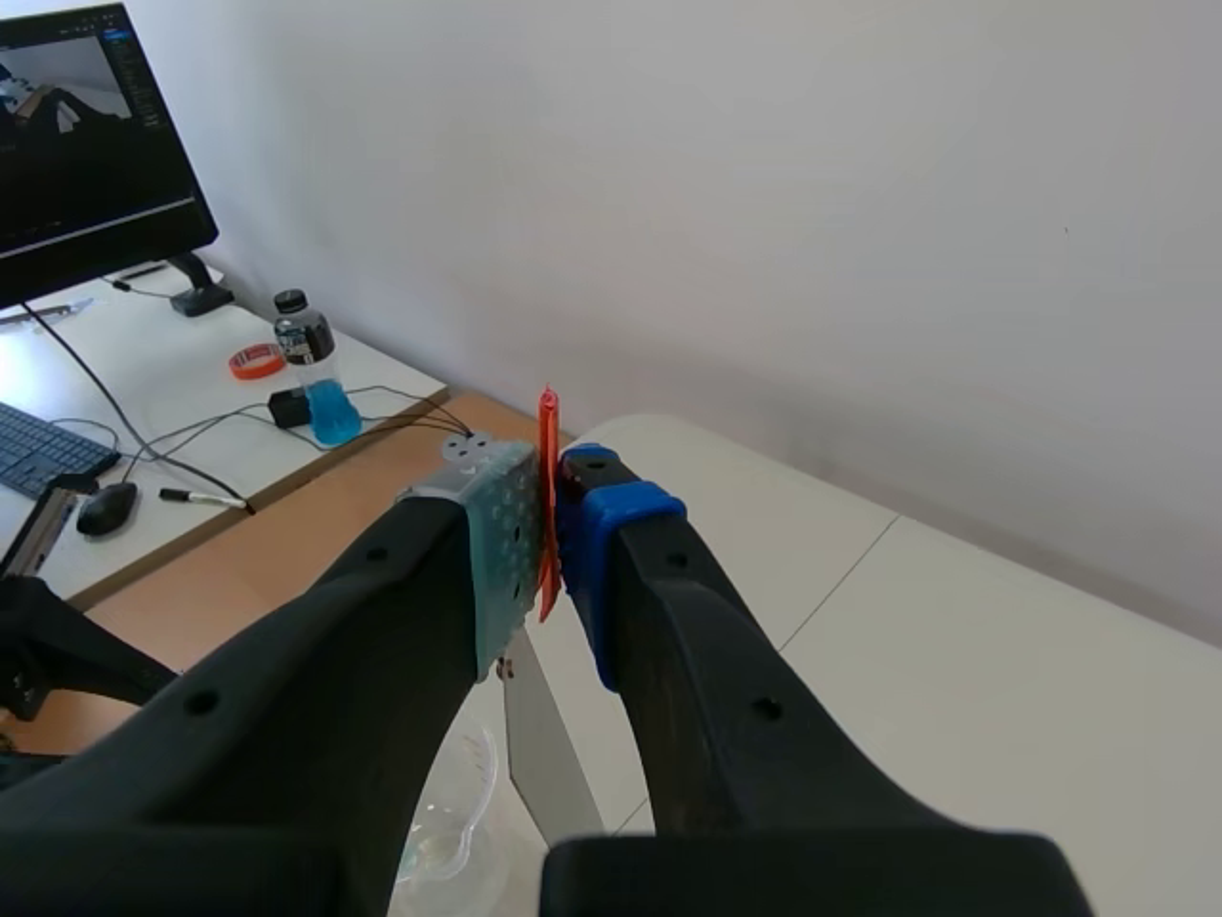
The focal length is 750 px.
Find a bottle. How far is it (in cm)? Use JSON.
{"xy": [302, 333], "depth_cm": 97.7}
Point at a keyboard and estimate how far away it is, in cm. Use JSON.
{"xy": [41, 449], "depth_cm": 109.8}
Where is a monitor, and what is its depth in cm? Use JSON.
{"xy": [100, 190], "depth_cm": 117.8}
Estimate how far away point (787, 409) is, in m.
0.773
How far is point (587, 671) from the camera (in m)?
0.480
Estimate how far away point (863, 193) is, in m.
0.602
